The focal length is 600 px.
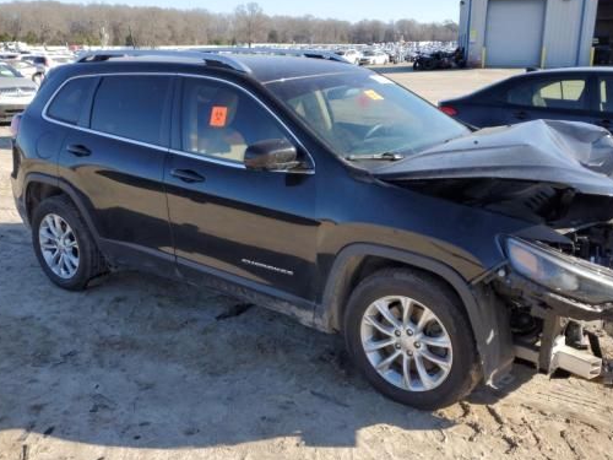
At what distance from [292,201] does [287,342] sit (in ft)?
3.65

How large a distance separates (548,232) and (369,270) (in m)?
0.96

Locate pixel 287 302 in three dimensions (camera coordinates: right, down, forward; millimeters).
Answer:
(-112, 432, 3559)

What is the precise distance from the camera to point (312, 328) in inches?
150

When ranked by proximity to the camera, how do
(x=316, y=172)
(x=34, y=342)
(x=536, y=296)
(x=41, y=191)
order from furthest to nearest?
(x=41, y=191), (x=34, y=342), (x=316, y=172), (x=536, y=296)

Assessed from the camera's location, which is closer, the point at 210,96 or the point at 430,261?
the point at 430,261

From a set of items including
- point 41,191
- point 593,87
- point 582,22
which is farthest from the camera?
point 582,22

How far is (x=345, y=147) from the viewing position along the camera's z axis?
3.45m

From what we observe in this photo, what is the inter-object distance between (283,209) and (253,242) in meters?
0.34

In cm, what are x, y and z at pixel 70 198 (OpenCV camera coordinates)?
(-183, -25, 474)

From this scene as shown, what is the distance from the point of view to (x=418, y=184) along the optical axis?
304 centimetres

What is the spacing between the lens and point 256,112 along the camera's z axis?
3.58m

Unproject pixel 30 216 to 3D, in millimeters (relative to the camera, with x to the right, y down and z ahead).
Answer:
(-2327, -113, 5142)

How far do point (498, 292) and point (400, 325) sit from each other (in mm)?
559

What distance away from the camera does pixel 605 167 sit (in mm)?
3593

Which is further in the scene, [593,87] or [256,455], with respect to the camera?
[593,87]

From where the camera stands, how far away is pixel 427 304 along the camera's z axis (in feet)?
9.73

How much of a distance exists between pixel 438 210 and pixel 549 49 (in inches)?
1740

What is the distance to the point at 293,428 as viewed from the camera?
3.11 meters

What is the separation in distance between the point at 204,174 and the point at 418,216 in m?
1.46

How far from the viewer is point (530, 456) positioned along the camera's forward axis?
9.29ft

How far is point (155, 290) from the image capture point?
4.92 meters
